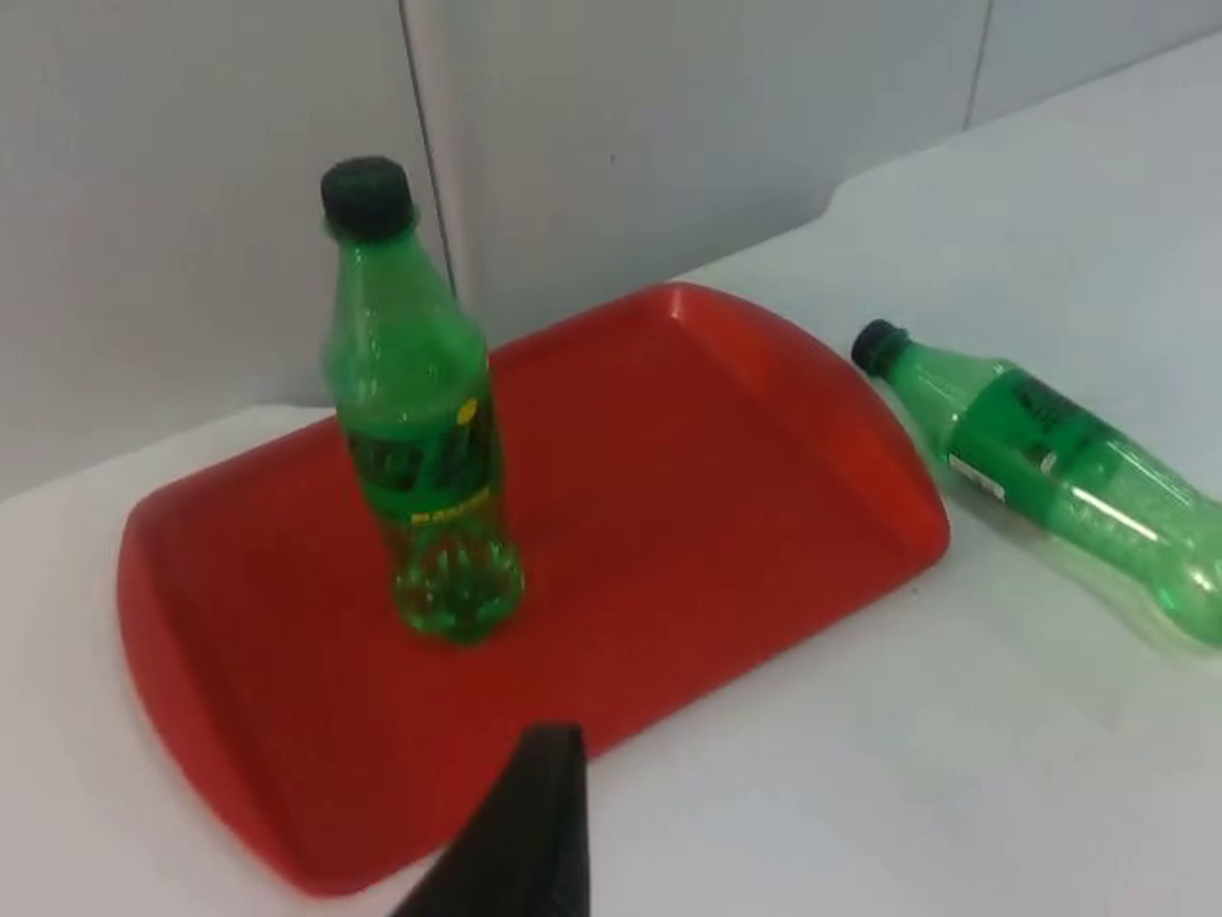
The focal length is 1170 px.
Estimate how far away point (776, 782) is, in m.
0.502
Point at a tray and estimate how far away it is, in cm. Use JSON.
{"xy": [726, 480], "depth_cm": 61.9}
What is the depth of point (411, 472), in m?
0.451
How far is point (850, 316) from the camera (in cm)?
71.5
